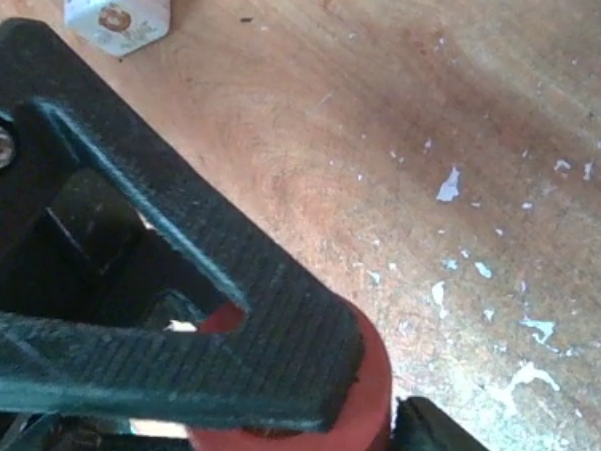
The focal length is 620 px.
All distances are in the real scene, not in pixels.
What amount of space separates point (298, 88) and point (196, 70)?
8.7 cm

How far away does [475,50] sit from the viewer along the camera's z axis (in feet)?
1.039

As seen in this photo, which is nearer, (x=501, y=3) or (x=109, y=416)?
(x=109, y=416)

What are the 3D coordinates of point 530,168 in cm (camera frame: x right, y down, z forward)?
(10.3, -2.6, 29.0)

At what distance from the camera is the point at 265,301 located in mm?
84

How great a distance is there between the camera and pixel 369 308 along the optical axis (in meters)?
0.311

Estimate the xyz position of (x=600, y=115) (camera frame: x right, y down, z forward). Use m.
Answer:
(0.130, -0.048, 0.280)

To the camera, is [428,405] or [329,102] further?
[329,102]

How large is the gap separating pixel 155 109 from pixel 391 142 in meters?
0.182

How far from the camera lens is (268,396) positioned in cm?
7.8

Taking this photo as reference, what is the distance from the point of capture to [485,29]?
1.040ft

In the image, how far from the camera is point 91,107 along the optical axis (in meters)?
0.095

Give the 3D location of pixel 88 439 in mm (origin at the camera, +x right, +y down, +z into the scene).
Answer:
(-31, 31, 88)

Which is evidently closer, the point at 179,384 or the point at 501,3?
the point at 179,384

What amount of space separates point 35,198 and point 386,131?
253 millimetres

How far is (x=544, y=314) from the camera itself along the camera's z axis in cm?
27.2

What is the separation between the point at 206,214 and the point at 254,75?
0.310 metres

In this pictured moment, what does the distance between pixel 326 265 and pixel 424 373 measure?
7.4 centimetres

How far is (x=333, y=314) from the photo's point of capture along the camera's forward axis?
85mm

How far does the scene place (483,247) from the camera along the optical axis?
291mm

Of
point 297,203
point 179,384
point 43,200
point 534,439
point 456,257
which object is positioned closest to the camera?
point 179,384

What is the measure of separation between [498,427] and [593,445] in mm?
36

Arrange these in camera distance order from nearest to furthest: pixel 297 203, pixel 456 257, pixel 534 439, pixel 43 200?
pixel 43 200, pixel 534 439, pixel 456 257, pixel 297 203
